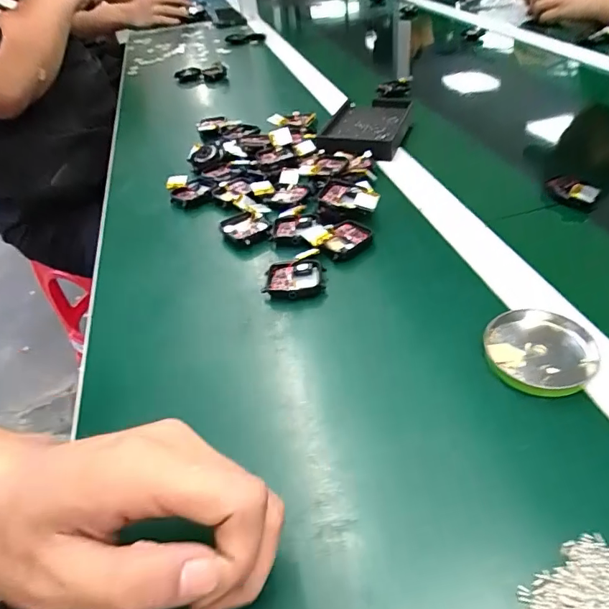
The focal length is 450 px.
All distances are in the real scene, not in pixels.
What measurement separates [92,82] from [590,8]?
961mm

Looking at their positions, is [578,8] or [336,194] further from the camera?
[578,8]

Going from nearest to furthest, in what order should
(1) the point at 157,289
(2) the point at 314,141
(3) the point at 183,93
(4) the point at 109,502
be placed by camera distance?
(4) the point at 109,502 → (1) the point at 157,289 → (2) the point at 314,141 → (3) the point at 183,93

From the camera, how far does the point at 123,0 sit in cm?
127.5

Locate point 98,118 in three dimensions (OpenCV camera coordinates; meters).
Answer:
(-0.385, -0.349, 0.886)

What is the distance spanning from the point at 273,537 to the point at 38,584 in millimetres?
75

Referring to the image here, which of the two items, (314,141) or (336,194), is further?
(314,141)

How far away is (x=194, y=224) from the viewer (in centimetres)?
45.2

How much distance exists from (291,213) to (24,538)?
0.328 metres

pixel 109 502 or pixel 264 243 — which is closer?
pixel 109 502

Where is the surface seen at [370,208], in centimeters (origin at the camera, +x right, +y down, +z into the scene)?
(6.1, -8.7, 40.3)

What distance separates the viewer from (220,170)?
51.4cm

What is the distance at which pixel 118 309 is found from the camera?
0.363 meters

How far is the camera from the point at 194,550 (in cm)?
15.0

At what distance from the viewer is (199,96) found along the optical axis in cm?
82.9

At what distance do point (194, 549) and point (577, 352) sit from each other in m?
0.247

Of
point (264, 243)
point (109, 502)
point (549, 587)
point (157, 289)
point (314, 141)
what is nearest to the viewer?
point (109, 502)

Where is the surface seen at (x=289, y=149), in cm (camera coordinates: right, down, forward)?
(-1.5, -17.6, 51.6)

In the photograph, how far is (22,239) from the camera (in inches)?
37.16

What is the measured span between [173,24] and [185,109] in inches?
17.54

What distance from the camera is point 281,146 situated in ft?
1.686

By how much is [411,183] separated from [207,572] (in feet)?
1.433

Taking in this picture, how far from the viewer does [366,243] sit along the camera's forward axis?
37.8 cm
